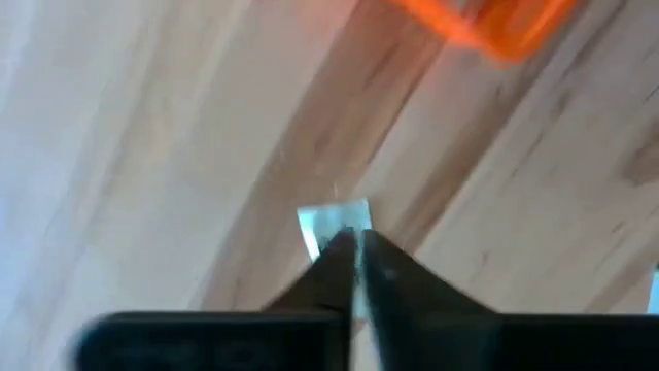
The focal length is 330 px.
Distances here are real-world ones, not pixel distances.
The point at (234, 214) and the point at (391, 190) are 0.08 metres apart.
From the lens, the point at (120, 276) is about 0.19 metres away.
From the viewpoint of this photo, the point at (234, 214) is 0.17 metres away.
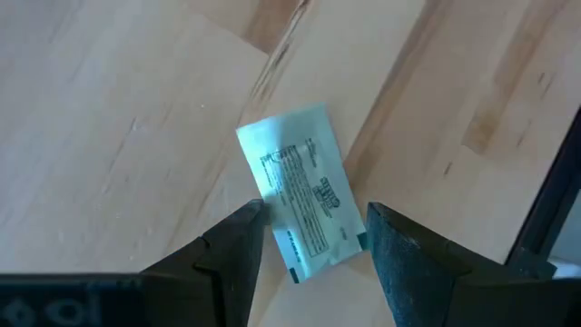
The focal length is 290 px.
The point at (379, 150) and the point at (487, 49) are 0.06 metres apart.
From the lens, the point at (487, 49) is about 0.12 metres away.
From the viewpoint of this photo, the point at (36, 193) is 0.09 metres away.
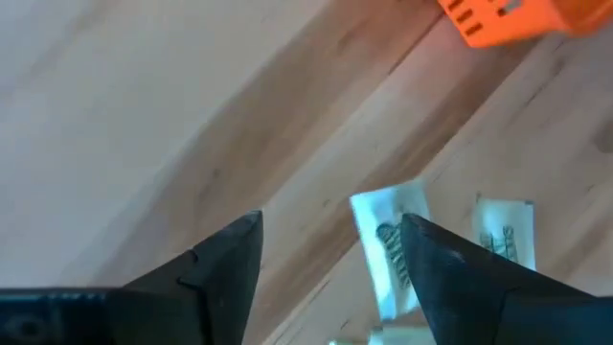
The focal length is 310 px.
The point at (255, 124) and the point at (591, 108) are 0.17 metres apart.
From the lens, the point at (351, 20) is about 0.15 metres away.
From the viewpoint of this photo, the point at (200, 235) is 0.14 metres away.
